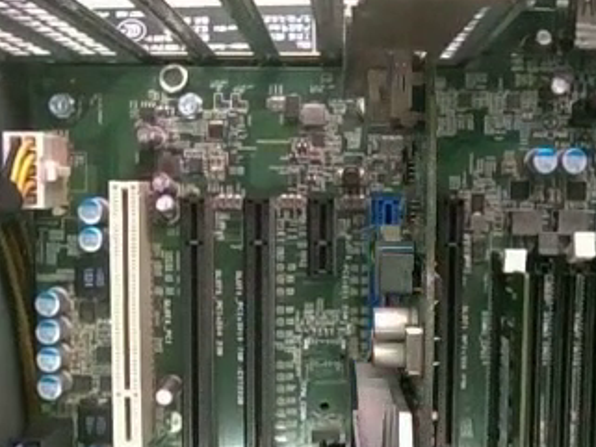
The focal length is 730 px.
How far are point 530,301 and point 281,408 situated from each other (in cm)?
8.9

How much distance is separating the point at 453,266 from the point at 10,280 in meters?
0.143

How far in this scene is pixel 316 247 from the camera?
0.230 metres

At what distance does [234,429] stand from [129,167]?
93mm

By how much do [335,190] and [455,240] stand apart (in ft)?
0.139

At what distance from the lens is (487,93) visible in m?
0.236

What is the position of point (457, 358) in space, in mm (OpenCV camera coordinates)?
(53, 45, 237)

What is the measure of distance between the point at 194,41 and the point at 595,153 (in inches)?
5.17

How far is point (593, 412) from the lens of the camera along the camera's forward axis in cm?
23.3

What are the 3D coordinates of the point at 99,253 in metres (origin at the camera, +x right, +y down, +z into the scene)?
(-0.064, 0.010, 0.242)

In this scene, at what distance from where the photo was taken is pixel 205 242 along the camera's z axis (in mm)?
241

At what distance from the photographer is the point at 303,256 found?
0.241m

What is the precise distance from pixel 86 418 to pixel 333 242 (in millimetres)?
100

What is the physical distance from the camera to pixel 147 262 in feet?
0.787

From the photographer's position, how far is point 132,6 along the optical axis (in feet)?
0.578

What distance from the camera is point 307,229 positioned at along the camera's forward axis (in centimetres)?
23.6

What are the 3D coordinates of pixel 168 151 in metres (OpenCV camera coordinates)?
(-0.042, -0.023, 0.243)

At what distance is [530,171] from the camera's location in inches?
9.26
